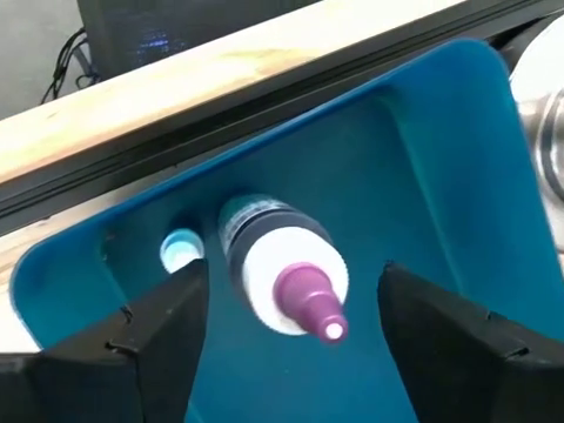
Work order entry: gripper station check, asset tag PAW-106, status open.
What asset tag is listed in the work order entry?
The asset tag listed is PAW-106.
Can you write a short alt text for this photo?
A robot gripper reaches over a blue bin holding a bottle with a white shoulder and a purple tip.
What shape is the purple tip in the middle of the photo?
It is a tapered nozzle that narrows to a small round end.
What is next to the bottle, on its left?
A small light-coloured object with a rounded top is to the left of the bottle.
Compute the depth of the blue tray at (440, 176) in camera coordinates. A rough figure will do. Reply in plain English.
It's about 20 centimetres away.
How far from the camera would you say the spot at (275, 260) is? A rough figure will do. Reply in plain English.
Around 10 centimetres.
